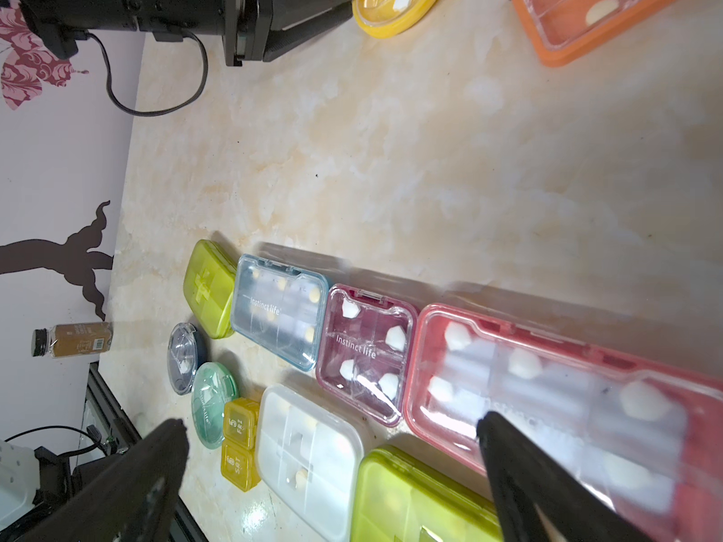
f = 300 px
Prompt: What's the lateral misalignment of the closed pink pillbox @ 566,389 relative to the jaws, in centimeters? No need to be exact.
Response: right: 10

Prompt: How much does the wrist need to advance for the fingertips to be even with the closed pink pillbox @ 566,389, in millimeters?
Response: 33

